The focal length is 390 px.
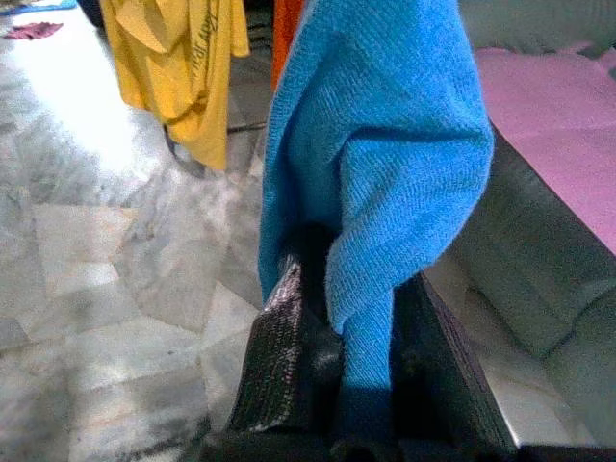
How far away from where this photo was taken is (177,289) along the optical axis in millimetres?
955

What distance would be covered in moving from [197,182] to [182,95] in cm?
43.2

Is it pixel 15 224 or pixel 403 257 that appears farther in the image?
pixel 15 224

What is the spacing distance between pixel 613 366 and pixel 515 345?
0.907ft

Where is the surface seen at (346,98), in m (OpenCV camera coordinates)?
(0.006, -0.021, 0.065)

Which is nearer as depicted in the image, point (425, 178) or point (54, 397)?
point (425, 178)

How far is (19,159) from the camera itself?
4.340 ft

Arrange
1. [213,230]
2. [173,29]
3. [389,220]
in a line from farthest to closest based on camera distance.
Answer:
[213,230], [173,29], [389,220]

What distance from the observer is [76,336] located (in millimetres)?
879

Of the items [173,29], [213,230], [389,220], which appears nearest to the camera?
[389,220]

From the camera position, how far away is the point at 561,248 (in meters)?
0.60

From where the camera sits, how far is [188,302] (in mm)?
928

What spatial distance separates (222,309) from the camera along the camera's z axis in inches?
36.08

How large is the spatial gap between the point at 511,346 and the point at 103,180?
4.048 ft

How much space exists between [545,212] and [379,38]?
65.4cm

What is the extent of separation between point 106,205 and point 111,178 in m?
0.12

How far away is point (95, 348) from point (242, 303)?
1.091 feet

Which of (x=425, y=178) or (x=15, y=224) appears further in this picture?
(x=15, y=224)

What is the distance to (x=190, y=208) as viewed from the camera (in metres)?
1.15

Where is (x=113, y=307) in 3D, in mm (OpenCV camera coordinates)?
(-462, 195, 925)

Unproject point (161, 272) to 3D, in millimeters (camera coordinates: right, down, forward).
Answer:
(-370, 120, 986)

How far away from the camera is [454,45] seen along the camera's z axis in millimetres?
62

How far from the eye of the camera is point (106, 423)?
76.4cm
